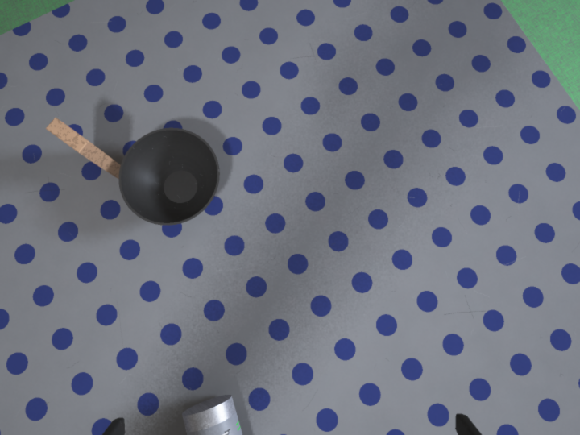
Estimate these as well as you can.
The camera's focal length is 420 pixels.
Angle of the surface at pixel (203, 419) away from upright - 89 degrees
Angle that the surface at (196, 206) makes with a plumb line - 34 degrees
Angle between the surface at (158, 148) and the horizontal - 57 degrees
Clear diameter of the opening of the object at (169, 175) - 9.8 cm
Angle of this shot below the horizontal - 80 degrees
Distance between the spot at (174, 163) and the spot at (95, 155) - 8.6 cm
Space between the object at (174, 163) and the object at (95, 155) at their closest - 1.2 cm
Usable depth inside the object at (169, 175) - 4.5 cm
